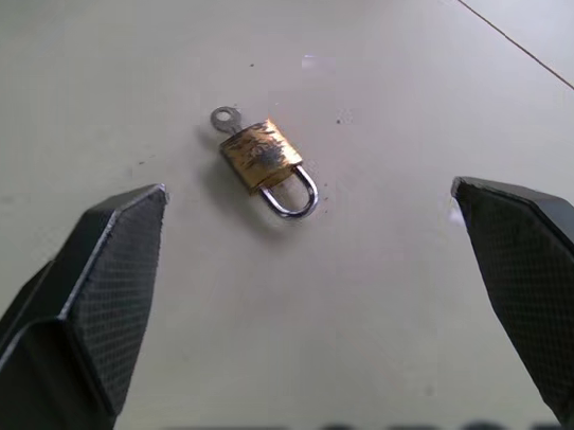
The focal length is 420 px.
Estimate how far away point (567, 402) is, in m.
0.06
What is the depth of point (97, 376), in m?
0.06
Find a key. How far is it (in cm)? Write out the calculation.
Position in the image: (226, 118)
Endpoints: (217, 130), (237, 110)
Apparent size = √((237 - 217)² + (130 - 110)²) = 28 px
Real size ≈ 1.2 cm
Distance from the camera = focal length × real size / apparent size = 420 × 1.2 / 28 = 18.0 cm
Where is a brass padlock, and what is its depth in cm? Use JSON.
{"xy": [266, 155], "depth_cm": 15.6}
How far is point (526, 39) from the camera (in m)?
0.22
